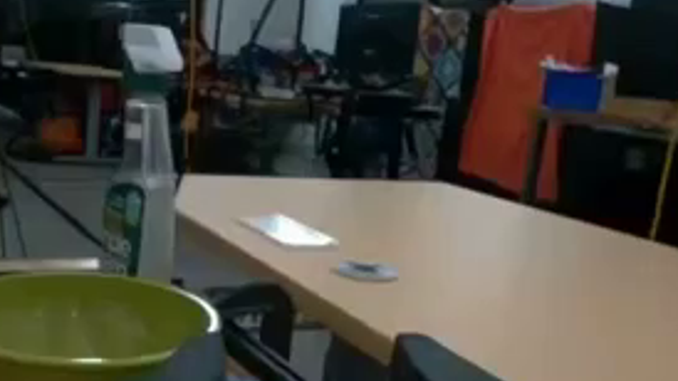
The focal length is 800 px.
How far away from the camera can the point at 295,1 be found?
16.514 feet

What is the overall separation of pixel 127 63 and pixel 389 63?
3758 mm

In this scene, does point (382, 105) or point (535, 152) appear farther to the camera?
point (382, 105)

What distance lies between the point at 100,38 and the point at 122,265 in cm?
474.7

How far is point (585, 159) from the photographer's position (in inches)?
127.27

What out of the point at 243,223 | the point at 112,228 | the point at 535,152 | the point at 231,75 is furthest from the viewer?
the point at 231,75

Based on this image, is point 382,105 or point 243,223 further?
point 382,105

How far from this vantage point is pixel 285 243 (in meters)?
0.966

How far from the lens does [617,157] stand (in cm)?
294.0

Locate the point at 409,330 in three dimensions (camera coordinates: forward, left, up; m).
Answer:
(0.710, -0.059, -0.122)

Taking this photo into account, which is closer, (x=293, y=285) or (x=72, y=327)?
(x=72, y=327)

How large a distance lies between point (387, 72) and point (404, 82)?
0.129m

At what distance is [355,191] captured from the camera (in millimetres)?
1442

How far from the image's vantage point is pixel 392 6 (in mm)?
4447

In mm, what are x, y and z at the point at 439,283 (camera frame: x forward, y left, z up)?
(890, -105, -101)

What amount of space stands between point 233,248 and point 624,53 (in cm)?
239.8

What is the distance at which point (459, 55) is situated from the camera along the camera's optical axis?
14.063ft

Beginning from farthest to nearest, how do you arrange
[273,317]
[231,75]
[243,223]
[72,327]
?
[231,75] > [243,223] > [273,317] > [72,327]

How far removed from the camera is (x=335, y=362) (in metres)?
0.719

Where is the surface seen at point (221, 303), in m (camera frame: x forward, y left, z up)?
(0.741, 0.111, -0.105)

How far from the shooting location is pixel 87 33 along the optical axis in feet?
16.636

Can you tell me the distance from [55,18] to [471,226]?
14.463ft

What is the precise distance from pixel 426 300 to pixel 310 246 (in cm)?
21.1
